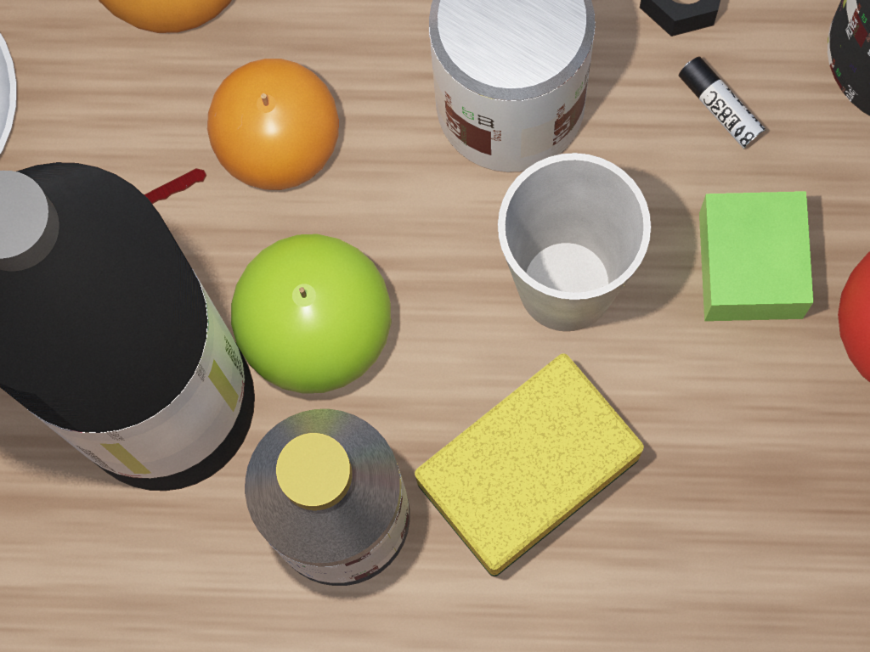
measured depth of the sponge at pixel (x=528, y=464) (inches) ... 34.6
depth at the cup at pixel (x=573, y=238) (inches) ... 36.5
range to the bottle at pixel (x=115, y=330) (inches) ... 26.7
greater camera distance (the point at (x=80, y=160), the point at (x=8, y=246)) ... point at (x=80, y=160)
the battery at pixel (x=721, y=103) distance from lens (inches) ... 37.0
